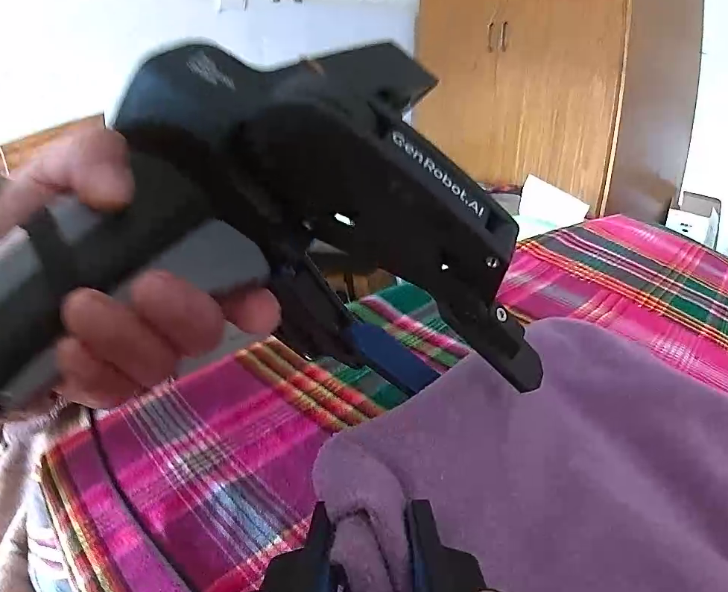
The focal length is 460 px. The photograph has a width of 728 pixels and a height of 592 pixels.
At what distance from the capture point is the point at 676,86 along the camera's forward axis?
103.9cm

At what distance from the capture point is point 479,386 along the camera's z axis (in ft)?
0.60

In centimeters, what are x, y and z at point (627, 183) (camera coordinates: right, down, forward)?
(70.1, -34.1, 108.0)

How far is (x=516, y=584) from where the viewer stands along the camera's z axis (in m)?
0.11

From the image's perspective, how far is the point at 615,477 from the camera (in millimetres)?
140

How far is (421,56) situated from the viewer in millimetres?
1457

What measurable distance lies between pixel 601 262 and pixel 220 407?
0.38 m

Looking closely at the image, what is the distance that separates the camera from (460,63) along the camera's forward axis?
1.32 meters

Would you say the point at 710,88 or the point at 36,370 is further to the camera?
the point at 710,88

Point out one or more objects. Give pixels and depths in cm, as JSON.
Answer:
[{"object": "purple fleece garment", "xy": [638, 483], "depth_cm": 13.6}, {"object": "wooden wardrobe", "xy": [556, 36], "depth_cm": 100.1}]

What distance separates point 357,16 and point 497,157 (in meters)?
0.68

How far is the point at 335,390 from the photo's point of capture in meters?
0.24

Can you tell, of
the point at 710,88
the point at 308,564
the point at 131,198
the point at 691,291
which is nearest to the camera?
the point at 308,564

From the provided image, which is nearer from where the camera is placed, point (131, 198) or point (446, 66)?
point (131, 198)

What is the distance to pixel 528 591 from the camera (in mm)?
108

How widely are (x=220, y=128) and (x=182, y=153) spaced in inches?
0.59

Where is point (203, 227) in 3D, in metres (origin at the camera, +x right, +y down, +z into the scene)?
(-0.049, -0.023, 0.135)

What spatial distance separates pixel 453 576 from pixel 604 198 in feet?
3.90
